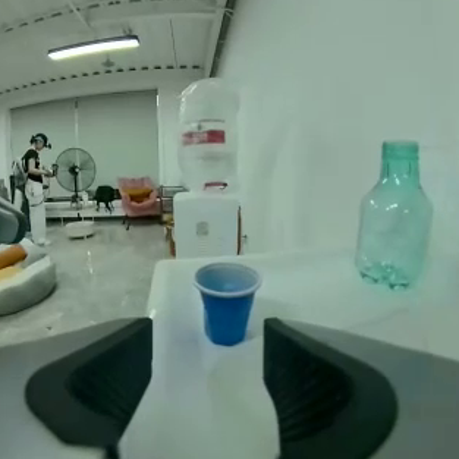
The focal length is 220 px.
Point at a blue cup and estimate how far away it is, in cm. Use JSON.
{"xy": [228, 302], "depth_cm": 20.9}
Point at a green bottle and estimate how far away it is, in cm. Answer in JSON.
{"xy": [395, 214], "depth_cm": 29.0}
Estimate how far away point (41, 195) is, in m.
2.852
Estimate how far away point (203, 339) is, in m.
0.231
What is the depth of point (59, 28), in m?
1.993
